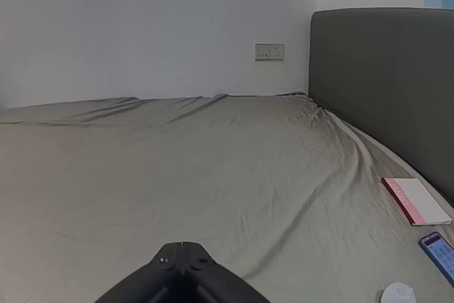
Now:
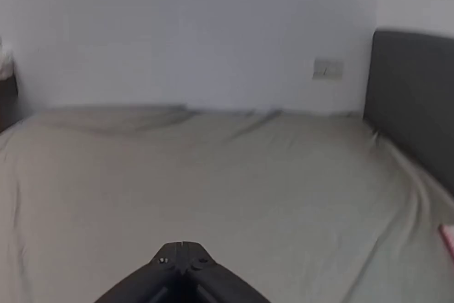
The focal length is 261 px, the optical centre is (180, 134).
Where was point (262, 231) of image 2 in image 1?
[199, 192]
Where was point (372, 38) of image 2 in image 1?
[311, 20]
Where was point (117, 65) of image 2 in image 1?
[69, 63]
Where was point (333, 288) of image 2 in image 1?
[268, 234]
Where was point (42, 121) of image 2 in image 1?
[0, 120]
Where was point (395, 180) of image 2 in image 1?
[335, 144]
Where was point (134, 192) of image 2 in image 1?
[82, 170]
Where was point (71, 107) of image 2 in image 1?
[28, 107]
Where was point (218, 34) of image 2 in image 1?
[162, 27]
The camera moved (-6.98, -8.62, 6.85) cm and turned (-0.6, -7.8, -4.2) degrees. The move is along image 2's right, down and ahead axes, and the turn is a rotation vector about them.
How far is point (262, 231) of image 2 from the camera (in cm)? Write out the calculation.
In image 1: (199, 192)
Lens distortion: too large to triangulate
Depth: about 57.6 cm
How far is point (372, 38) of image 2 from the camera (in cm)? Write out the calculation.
In image 1: (311, 20)
Lens distortion: too large to triangulate
Depth: about 108.9 cm
